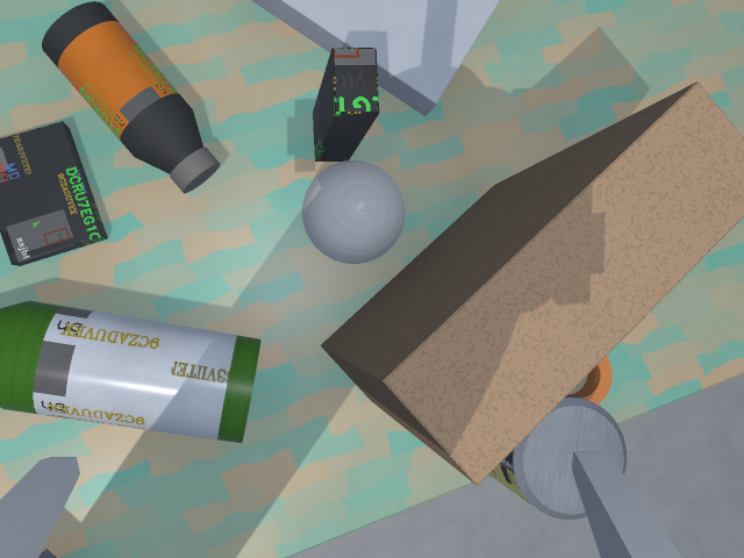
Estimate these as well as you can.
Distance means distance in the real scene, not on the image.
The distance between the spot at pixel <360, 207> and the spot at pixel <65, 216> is 18.6 centimeters.
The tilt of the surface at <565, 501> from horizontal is 0 degrees.
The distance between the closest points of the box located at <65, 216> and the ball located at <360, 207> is 12.6 centimeters.
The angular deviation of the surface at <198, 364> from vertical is 65 degrees.
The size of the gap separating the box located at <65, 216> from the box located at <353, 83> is 14.6 centimeters.
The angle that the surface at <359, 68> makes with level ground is 0 degrees.
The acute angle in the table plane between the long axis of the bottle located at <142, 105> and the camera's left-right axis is 50 degrees.
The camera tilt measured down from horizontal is 80 degrees.
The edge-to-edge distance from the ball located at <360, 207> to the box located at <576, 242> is 1.9 centimeters.
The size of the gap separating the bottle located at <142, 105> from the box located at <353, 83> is 6.3 centimeters.
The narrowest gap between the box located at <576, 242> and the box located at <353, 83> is 8.1 centimeters.
